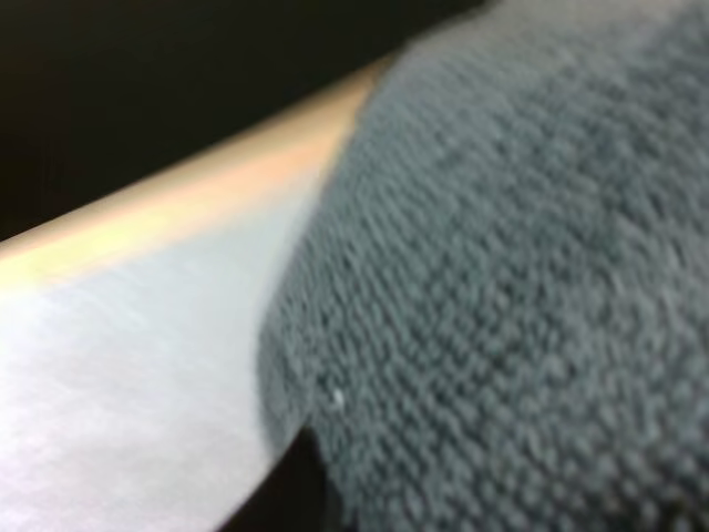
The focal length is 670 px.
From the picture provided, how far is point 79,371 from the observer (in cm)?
46.5

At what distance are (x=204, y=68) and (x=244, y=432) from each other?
280mm

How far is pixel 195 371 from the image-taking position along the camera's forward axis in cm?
39.9

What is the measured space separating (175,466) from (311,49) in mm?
276

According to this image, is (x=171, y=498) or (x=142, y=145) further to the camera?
(x=142, y=145)

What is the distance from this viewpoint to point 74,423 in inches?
17.75

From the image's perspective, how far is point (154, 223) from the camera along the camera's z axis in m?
0.463

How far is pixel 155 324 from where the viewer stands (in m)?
0.432

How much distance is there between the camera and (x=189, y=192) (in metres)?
0.451

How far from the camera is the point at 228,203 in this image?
1.386 feet

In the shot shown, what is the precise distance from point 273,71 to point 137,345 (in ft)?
0.669

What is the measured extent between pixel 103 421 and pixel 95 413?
11mm

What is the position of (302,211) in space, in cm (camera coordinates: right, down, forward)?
(-3.4, -3.7, 38.3)

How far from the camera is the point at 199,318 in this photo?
1.345 ft

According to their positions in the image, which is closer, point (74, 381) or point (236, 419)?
point (236, 419)

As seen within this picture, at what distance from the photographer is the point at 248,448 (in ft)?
1.185

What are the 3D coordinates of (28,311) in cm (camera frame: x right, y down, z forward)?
(-25.7, 2.7, 52.4)

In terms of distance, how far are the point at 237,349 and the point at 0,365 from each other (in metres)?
0.252

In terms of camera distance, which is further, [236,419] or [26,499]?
[26,499]

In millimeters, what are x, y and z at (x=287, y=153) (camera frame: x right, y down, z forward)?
(-45, -74, 408)

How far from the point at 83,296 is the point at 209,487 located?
0.635ft
